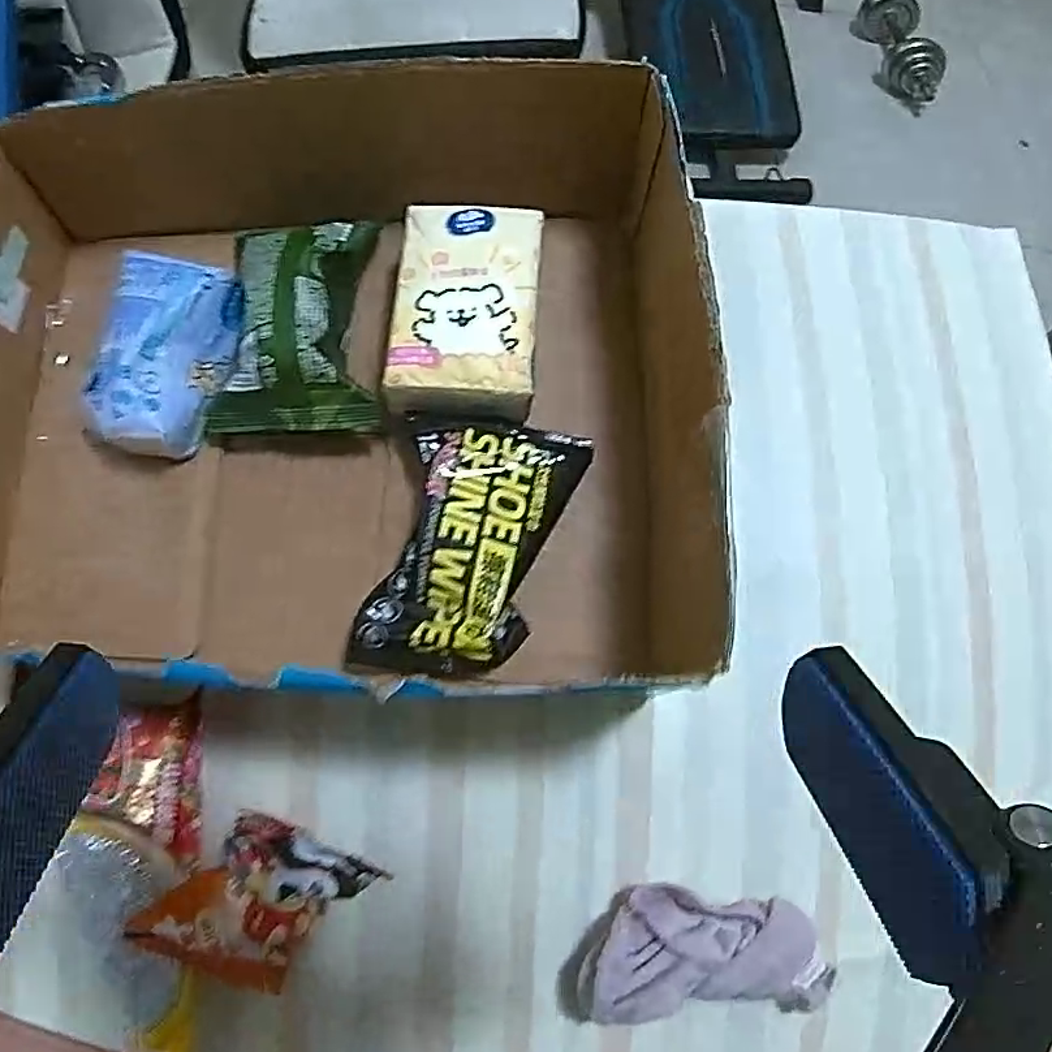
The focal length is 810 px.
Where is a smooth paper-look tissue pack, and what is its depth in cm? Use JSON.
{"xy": [464, 307], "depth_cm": 32.4}
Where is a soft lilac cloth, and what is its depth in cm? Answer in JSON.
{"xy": [695, 952], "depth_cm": 26.5}
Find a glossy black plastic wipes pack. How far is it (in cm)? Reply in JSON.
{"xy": [474, 548], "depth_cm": 30.6}
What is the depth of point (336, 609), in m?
0.332
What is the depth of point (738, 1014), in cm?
26.0
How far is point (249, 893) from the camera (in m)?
0.265
